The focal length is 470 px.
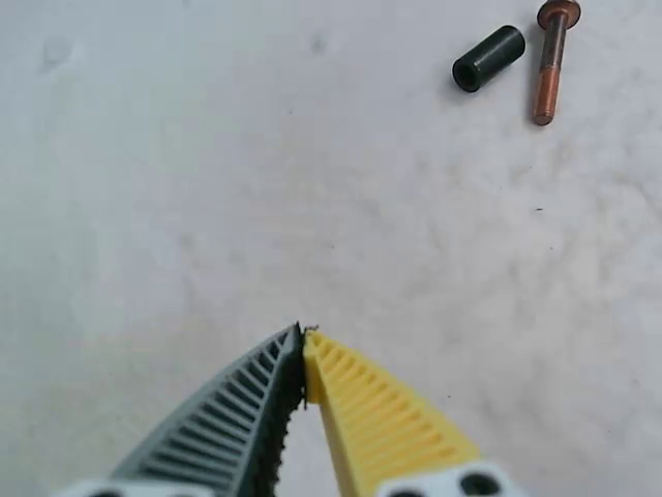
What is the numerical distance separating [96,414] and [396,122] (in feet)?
0.577

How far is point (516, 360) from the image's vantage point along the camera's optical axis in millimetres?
175

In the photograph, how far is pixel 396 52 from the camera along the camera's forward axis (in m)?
0.242

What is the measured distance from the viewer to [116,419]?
171 millimetres

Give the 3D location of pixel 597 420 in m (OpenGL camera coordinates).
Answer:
(0.093, -0.060, -0.165)

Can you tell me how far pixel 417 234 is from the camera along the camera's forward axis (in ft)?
0.649

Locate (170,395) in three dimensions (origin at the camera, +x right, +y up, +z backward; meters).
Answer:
(-0.060, -0.053, -0.174)

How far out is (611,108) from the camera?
0.222 metres

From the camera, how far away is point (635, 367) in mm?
173

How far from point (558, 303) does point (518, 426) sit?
5.1 centimetres

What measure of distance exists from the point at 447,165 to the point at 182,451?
166 millimetres

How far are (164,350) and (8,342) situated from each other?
0.065 m

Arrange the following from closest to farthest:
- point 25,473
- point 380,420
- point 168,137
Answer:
point 380,420
point 25,473
point 168,137

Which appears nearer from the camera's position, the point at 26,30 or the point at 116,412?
the point at 116,412

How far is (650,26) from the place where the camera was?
0.240 metres

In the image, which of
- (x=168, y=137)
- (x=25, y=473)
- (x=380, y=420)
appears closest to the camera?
(x=380, y=420)

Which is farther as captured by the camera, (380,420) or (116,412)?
(116,412)

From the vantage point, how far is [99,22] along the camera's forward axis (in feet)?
0.885

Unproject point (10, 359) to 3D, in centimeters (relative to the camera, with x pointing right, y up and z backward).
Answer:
(-12.6, -4.3, -18.4)

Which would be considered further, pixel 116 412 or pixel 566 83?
pixel 566 83

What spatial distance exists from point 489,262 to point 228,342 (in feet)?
0.361

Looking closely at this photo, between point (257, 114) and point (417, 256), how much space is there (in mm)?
106

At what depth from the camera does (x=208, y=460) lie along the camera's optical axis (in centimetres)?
8.6
